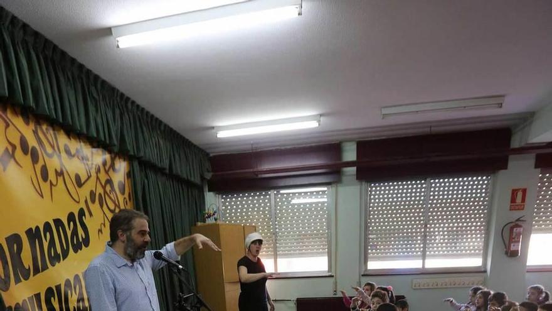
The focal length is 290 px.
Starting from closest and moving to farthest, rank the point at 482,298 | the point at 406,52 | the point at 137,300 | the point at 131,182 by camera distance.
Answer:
the point at 137,300 < the point at 406,52 < the point at 131,182 < the point at 482,298

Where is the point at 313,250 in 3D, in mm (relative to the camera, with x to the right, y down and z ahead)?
(592, 1502, 4539)

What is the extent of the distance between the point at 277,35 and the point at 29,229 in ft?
5.91

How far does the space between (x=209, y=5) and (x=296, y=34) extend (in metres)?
0.56

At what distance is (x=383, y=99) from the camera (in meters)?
2.92

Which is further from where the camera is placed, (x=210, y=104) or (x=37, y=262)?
(x=210, y=104)

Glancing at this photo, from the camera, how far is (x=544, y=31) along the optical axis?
1.87 meters

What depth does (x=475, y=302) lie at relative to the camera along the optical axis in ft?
10.8

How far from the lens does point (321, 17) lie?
1686 mm

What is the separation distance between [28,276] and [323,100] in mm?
2551

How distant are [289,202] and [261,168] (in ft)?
2.47

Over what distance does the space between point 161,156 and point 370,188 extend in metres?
3.01

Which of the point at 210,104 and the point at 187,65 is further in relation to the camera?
the point at 210,104

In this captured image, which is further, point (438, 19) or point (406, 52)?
point (406, 52)

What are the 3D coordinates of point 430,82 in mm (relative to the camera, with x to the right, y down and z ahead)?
(1395, -656, 2582)

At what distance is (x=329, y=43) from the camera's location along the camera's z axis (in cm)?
194

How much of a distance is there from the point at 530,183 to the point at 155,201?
4.84 m

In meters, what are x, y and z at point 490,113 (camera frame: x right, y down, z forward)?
(2.58, -0.51, 3.44)

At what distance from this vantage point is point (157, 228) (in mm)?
2922

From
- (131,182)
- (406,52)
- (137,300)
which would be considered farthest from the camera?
(131,182)

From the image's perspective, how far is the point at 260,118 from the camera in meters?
3.29

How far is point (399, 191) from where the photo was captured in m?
4.34

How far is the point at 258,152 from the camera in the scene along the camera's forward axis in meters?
4.39
